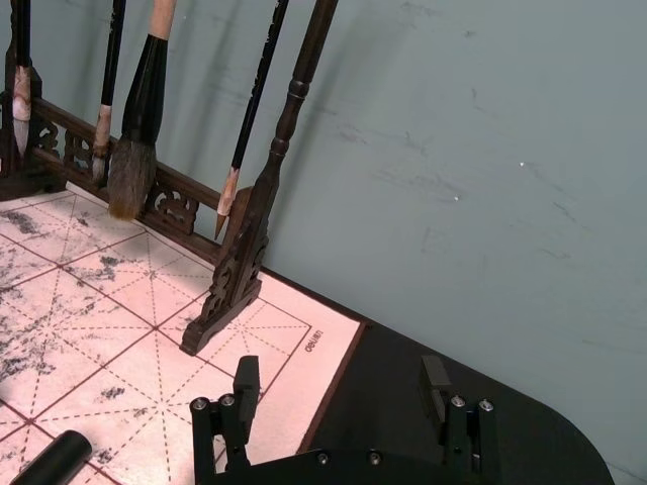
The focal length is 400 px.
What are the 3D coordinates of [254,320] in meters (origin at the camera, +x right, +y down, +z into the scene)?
(-0.060, 0.071, 0.360)

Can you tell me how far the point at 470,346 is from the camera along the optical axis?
1.365 ft

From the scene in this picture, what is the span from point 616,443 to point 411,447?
0.873ft

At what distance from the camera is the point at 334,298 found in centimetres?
43.9

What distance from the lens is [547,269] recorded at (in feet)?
1.22

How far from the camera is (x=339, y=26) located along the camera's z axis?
13.99 inches

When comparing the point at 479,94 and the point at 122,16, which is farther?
the point at 479,94

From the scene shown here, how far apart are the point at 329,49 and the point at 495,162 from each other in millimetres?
183

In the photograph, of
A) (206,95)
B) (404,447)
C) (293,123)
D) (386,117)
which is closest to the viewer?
(293,123)

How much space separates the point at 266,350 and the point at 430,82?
27.3cm

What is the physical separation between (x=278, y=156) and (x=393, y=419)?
0.22 meters

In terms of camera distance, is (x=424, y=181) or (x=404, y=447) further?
(x=424, y=181)

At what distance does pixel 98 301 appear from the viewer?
31.3 cm

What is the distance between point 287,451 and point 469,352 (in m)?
0.24

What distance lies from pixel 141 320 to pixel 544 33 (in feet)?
1.29

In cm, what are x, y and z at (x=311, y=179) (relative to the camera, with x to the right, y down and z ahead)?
(-0.9, -6.5, 40.8)

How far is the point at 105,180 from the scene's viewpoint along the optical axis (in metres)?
0.34

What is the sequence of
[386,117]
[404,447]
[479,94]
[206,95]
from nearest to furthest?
[404,447] → [479,94] → [386,117] → [206,95]

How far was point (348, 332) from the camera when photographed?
1.283ft

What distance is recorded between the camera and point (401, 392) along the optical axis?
0.34 metres

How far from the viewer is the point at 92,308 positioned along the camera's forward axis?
0.998ft

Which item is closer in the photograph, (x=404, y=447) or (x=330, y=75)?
(x=404, y=447)

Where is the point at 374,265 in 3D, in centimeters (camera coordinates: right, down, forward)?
(5.7, 2.4, 41.9)
